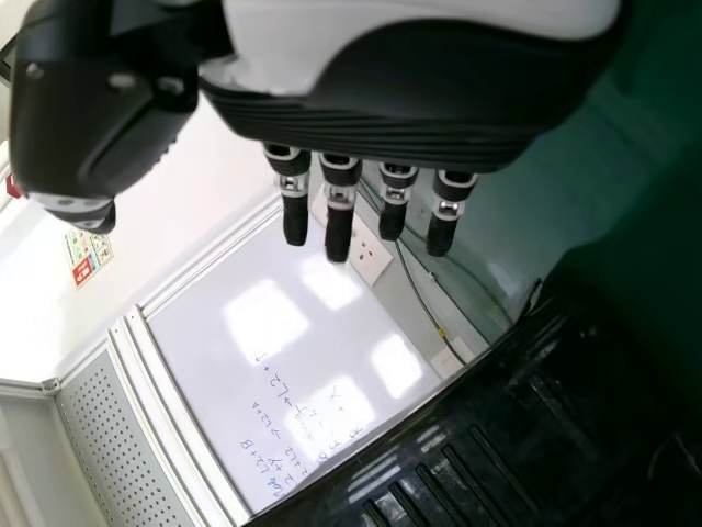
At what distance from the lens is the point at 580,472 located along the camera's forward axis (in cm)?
18.8

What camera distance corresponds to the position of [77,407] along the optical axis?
2.659 ft

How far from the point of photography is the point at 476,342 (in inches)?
28.67

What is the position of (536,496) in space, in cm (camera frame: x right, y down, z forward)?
(8.4, 12.8, 18.9)

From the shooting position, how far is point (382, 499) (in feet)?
0.684

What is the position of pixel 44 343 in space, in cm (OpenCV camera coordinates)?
(-96.3, 24.7, 92.6)

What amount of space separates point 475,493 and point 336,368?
0.617 meters

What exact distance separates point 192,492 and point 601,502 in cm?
81.8

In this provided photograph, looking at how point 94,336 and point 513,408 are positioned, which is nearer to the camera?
point 513,408

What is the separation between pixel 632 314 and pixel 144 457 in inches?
37.08

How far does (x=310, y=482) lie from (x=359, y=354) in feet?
1.878

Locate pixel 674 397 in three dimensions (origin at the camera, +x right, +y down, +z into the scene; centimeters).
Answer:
(16.4, 7.9, 18.7)

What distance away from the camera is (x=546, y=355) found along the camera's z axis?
21.8cm

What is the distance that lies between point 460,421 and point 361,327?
605mm

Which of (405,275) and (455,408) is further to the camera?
(405,275)

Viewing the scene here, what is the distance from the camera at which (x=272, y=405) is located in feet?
2.555

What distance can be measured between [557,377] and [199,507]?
813 mm

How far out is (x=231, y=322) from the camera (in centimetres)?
85.8

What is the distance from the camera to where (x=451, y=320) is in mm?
756

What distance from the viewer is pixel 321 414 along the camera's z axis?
2.495ft

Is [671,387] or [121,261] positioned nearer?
[671,387]
